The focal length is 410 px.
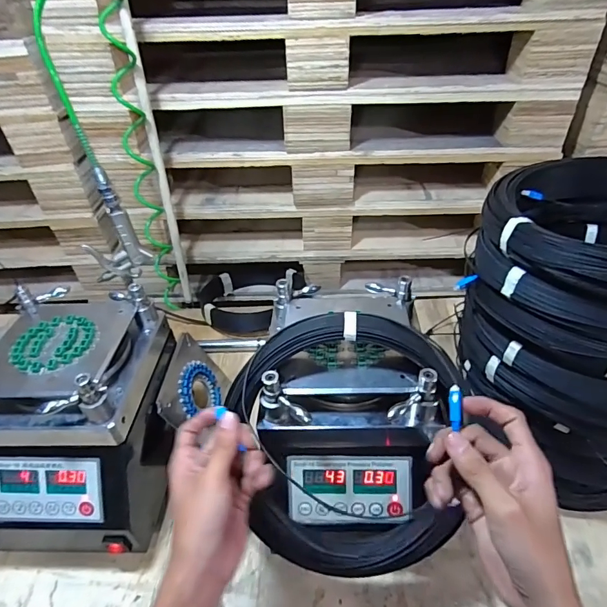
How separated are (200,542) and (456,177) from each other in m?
1.01

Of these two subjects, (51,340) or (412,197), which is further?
(412,197)

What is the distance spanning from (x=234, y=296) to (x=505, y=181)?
759mm

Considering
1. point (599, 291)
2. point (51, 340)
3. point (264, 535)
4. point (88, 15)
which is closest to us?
point (599, 291)

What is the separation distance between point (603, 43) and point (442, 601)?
1.00m

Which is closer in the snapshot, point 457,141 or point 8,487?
point 8,487

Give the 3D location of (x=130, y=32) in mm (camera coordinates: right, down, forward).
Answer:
(-303, -476, 731)

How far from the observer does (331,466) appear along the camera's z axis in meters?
0.52

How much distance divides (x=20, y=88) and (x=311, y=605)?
106.9 centimetres

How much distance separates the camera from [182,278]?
101.7cm

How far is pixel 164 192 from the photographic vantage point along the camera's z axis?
905 mm

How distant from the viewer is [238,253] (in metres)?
1.07

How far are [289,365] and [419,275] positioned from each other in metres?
0.76

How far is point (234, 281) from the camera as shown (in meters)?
1.13

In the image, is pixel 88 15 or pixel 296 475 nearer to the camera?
pixel 296 475

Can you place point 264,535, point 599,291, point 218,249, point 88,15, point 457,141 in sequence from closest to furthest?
point 599,291 → point 264,535 → point 88,15 → point 457,141 → point 218,249

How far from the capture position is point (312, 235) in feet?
3.38

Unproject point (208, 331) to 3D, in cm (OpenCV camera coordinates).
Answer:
(-23.4, 7.0, 102.3)

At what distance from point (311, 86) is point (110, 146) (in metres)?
0.45

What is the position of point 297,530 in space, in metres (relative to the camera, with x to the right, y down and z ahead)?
(-0.008, 0.279, 0.512)

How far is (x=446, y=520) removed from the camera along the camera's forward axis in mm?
465

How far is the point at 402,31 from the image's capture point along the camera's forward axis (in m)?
0.76

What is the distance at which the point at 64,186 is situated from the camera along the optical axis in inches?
38.60
